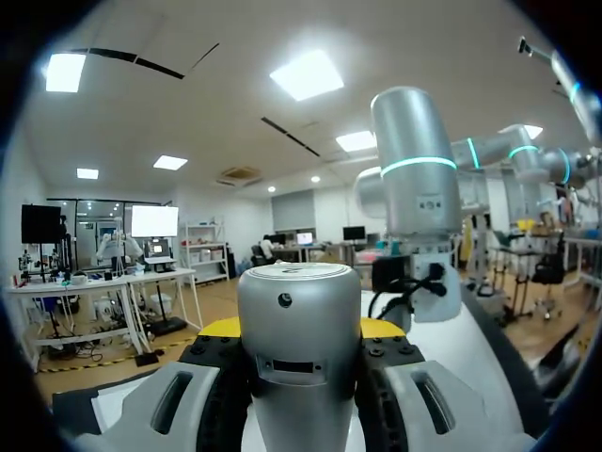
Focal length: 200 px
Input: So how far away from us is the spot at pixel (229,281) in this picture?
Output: Estimated at 4.6 m.
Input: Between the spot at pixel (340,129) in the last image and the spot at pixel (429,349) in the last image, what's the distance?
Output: ~3.2 m
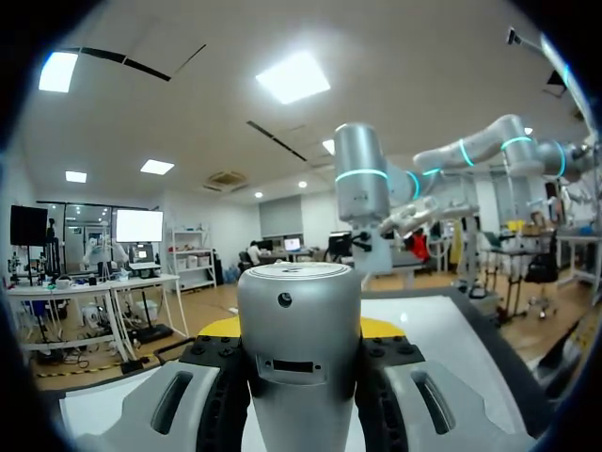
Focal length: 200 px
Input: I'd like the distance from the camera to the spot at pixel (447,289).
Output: Close to 0.6 m.
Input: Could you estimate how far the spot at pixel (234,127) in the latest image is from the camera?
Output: About 2.4 m.
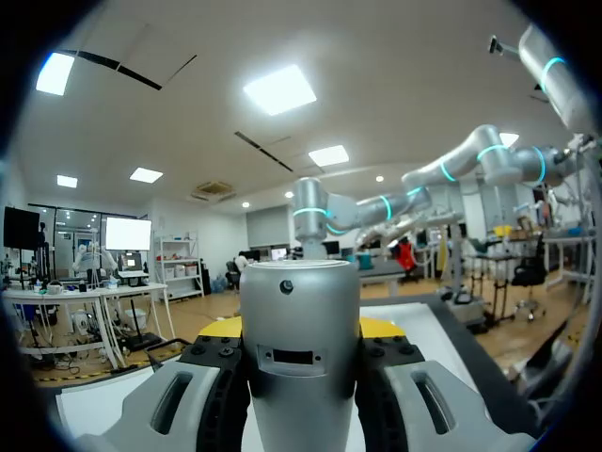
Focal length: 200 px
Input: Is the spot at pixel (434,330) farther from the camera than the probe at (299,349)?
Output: yep
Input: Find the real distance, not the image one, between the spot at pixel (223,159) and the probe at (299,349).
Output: roughly 3.5 m
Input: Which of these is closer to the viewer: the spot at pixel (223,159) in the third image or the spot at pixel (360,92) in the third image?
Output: The spot at pixel (360,92) in the third image, I think.
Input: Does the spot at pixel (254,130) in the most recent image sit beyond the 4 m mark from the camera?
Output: nope
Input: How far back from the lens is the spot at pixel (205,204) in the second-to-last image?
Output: The spot at pixel (205,204) in the second-to-last image sits about 4.9 m away.
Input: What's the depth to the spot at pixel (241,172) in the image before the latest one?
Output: The camera is 4.0 m from the spot at pixel (241,172) in the image before the latest one.
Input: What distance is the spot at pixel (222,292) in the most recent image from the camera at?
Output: Approximately 4.9 m.
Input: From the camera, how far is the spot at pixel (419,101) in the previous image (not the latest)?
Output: The camera is 1.9 m from the spot at pixel (419,101) in the previous image (not the latest).
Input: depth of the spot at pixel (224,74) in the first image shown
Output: Maybe 1.4 m.
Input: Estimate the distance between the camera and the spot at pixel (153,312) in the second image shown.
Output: About 2.0 m from the camera.
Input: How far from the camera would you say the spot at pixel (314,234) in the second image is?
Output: Maybe 5.4 m.
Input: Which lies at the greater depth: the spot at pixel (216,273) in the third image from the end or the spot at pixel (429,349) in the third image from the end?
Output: It would be the spot at pixel (216,273) in the third image from the end.
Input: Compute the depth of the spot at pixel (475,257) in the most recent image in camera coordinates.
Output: Close to 1.7 m.
